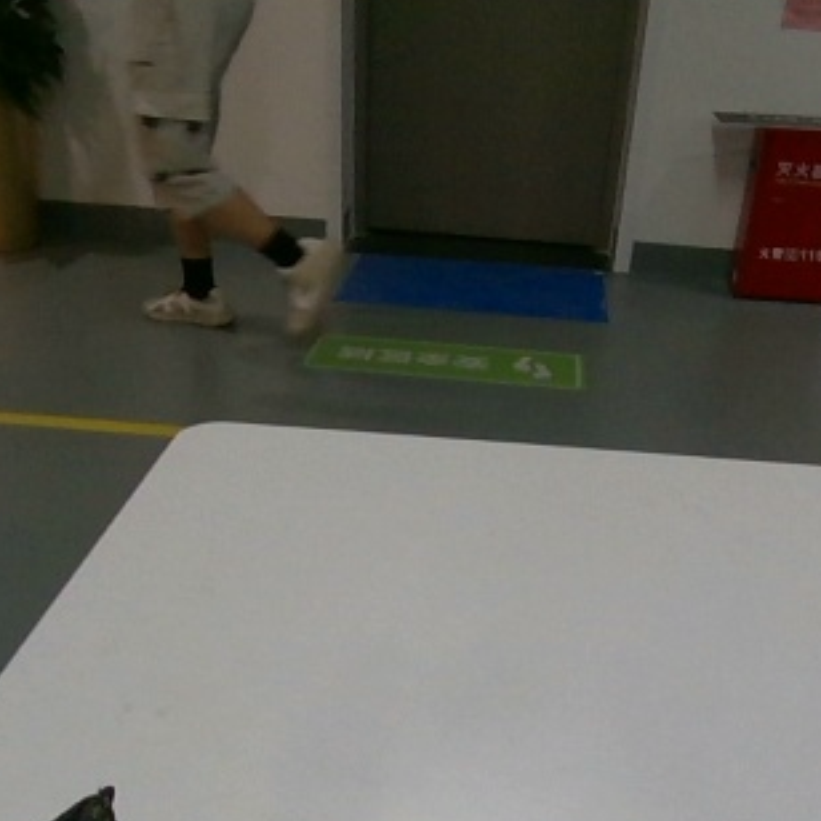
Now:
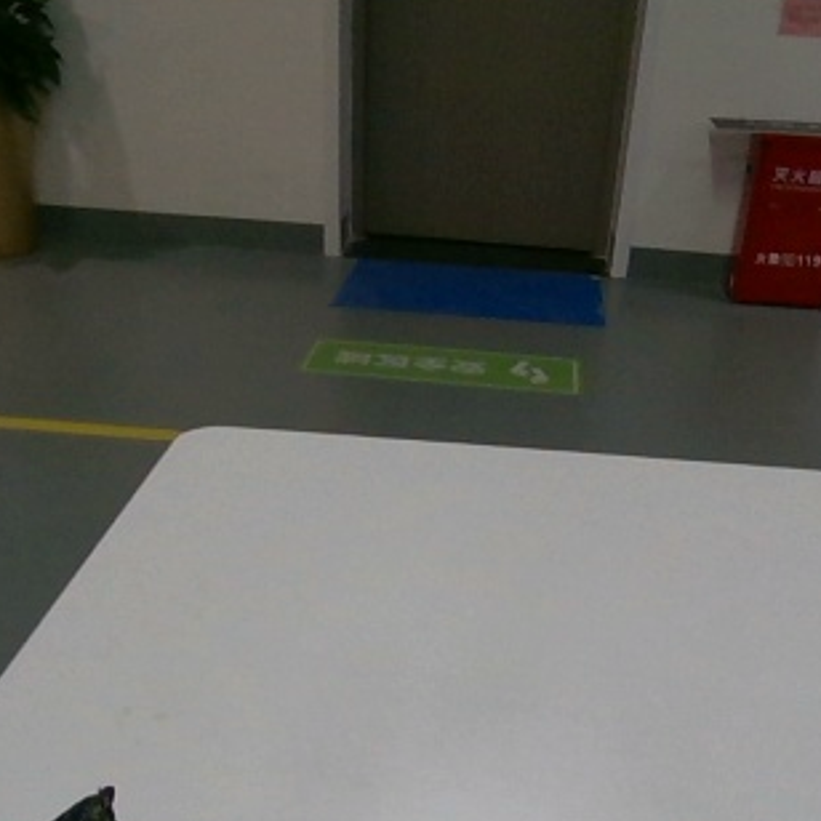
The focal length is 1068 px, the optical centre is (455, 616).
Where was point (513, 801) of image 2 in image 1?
[514, 798]
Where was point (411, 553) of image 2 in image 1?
[413, 549]
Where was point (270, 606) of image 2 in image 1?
[271, 602]
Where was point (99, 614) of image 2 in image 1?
[100, 610]
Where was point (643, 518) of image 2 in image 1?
[646, 514]
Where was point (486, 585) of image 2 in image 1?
[488, 581]
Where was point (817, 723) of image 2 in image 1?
[820, 720]
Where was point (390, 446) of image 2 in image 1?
[392, 441]
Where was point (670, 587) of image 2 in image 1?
[672, 583]
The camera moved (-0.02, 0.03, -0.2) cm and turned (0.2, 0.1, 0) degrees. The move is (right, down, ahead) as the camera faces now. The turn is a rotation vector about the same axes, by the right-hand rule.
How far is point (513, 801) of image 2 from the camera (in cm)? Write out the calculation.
Same point in image 1: (514, 798)
Lens distortion: small
Without the rotation = (514, 798) rotated by (-0.2, -0.1, 0) degrees = (512, 802)
Disparity in x = 512 − 513 = -1 px, too small to triangulate
Estimated depth ≈ 41.6 cm
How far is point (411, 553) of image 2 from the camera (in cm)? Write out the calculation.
Same point in image 1: (413, 549)
Lens distortion: small
Without the rotation = (413, 549) rotated by (-0.2, -0.1, 0) degrees = (411, 553)
Disparity in x = 411 − 411 = 0 px, too small to triangulate
Estimated depth ≈ 59.0 cm
